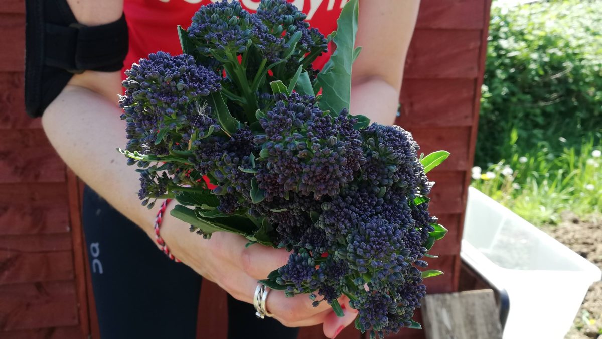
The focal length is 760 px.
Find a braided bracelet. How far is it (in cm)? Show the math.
Position in the image: (158, 235)
Edges: (160, 204), (169, 258)
Span in the image = √((169 - 160)² + (258 - 204)²) = 55 px
Real span ≈ 6.0 cm
Distance = focal length · real span / span in the image = 760 · 6.0 / 55 = 82.9 cm
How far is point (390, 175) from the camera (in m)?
0.64
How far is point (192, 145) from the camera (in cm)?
63.1
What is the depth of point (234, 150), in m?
0.64
